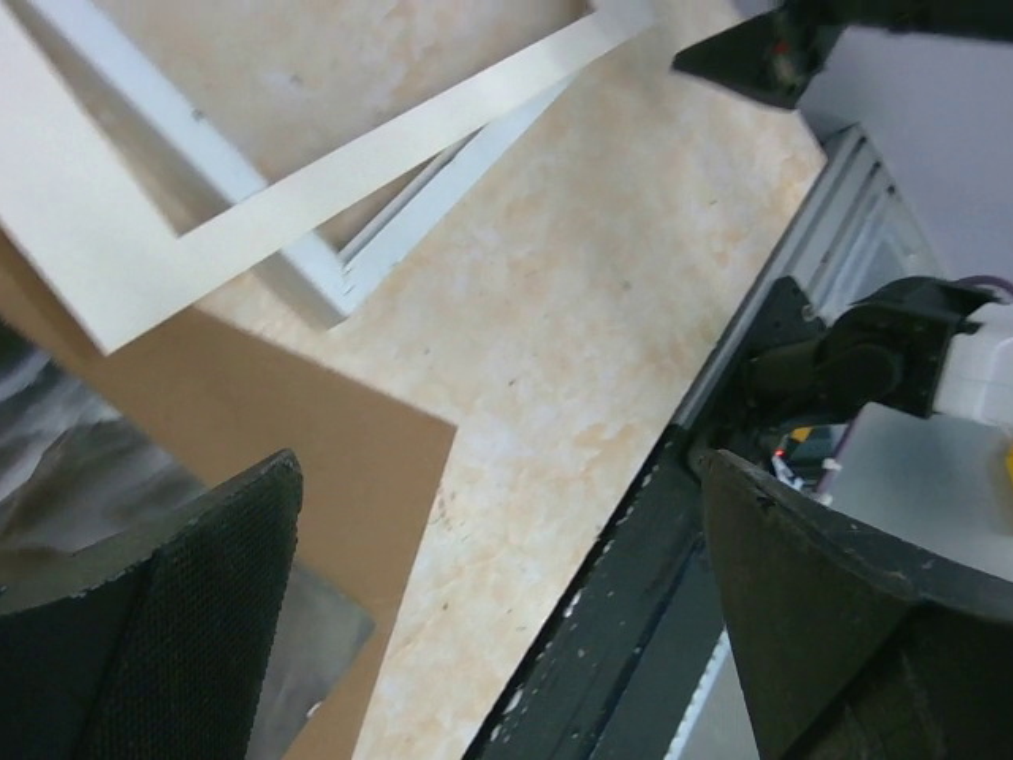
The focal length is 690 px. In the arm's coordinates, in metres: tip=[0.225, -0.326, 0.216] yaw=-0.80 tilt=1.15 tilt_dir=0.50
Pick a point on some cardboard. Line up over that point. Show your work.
Cardboard: at (217, 391)
Going straight down, the gripper lands at: (274, 496)
Offset right in the picture ≈ -0.028 m
Offset up in the picture ≈ 0.046 m
Picture right, in the arm's axes = (cos(yaw), sin(yaw)) = (cos(-0.80), sin(-0.80)) = (0.697, -0.717)
Picture up, in the arm's axes = (-sin(yaw), cos(yaw)) = (0.717, 0.697)
Move = offset right · picture right + offset up · picture up = -0.028 · (0.697, -0.717) + 0.046 · (0.717, 0.697) = (0.013, 0.052) m
Target = tip + move = (0.225, -0.326) + (0.013, 0.052) = (0.238, -0.274) m
Distance to move = √(0.013² + 0.052²) = 0.054 m
Lined up before moving (within 0.02 m)? 0.054 ≥ 0.02, so no
